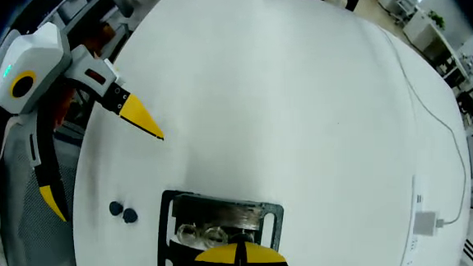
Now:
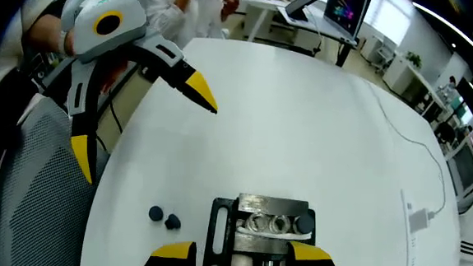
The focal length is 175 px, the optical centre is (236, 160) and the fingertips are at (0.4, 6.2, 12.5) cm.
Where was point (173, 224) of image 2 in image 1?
[131, 217]
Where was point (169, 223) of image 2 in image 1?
[127, 217]
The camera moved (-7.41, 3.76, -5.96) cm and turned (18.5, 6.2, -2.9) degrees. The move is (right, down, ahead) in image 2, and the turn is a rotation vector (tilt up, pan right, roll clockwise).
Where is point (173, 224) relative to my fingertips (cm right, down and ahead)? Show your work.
In image 1: (131, 217)
Lens distortion: too large to triangulate
Depth ≈ 18.1 cm
Right of the camera ≈ -7.2 cm
Down from the camera ≈ 7.3 cm
Offset = (right, down, depth) - fingertips = (-7.2, 7.3, 18.1) - (0.4, 6.2, 12.5) = (-7.6, 1.1, 5.6) cm
Between the fingers? no
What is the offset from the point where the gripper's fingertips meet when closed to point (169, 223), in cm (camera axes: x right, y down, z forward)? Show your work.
In image 1: (127, 217)
Lens distortion: too large to triangulate
Depth ≈ 17.9 cm
Right of the camera ≈ -7.6 cm
Down from the camera ≈ 7.3 cm
Offset = (right, down, depth) - fingertips = (-7.6, 7.3, 17.9) - (0.4, 6.2, 12.5) = (-8.0, 1.1, 5.4) cm
Between the fingers? no
